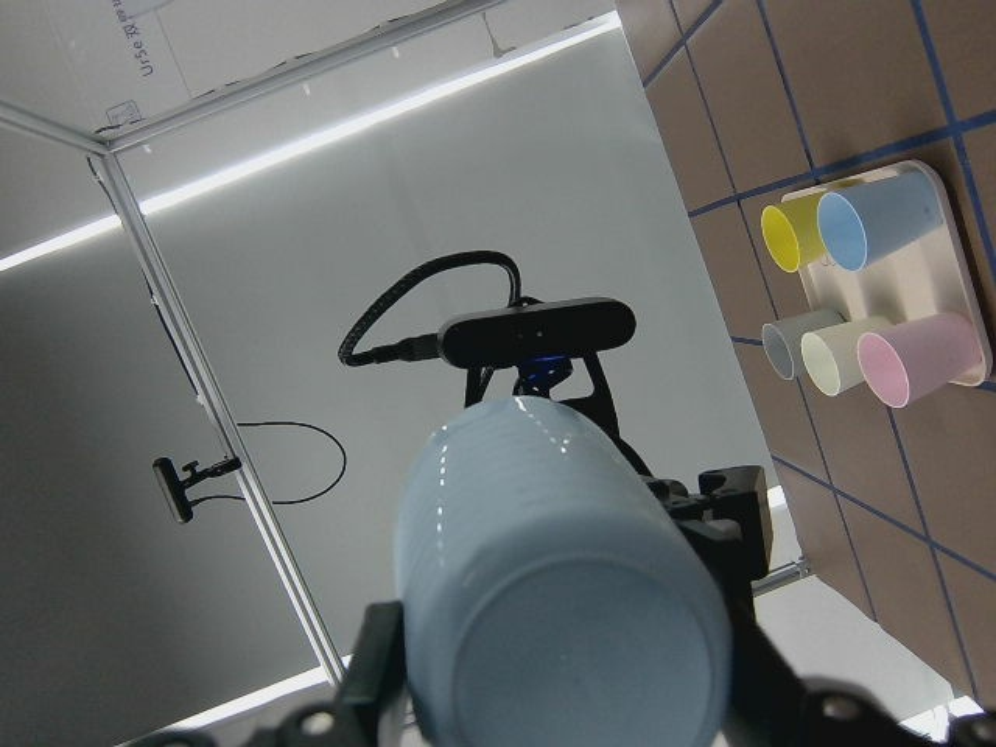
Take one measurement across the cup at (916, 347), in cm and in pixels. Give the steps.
Actual size ≈ 6.3 cm
Edges: (908, 323), (932, 389)
Size in pixels = √((932 - 908)² + (389 - 323)²) = 70 px
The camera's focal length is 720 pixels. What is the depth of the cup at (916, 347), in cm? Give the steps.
Distance from the camera = focal length · actual size / size in pixels = 720 · 6.3 / 70 = 64.8 cm
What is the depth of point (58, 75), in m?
2.231
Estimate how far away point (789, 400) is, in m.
1.139
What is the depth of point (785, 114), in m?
0.827
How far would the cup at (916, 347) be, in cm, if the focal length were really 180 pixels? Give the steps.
Distance from the camera = focal length · actual size / size in pixels = 180 · 6.3 / 70 = 16.2 cm
